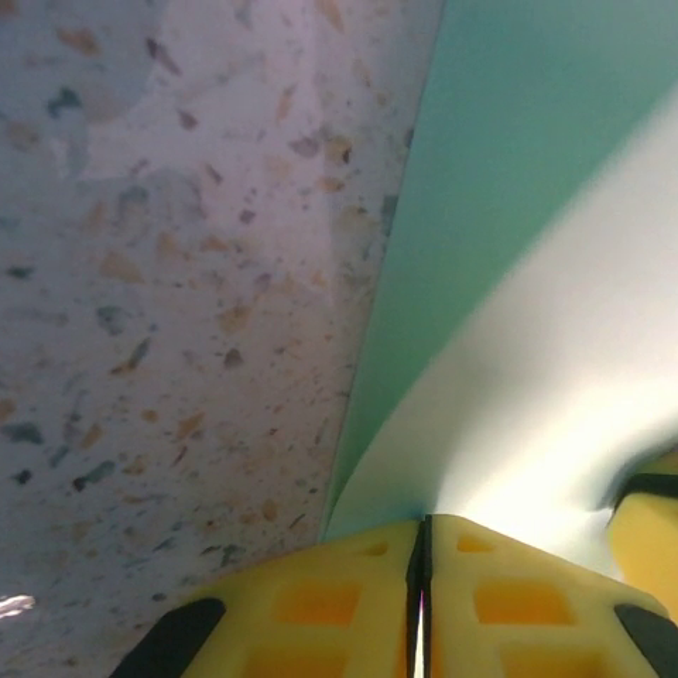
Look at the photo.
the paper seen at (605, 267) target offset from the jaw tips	0.028 metres to the right; 0.045 metres up; 0.012 metres forward.
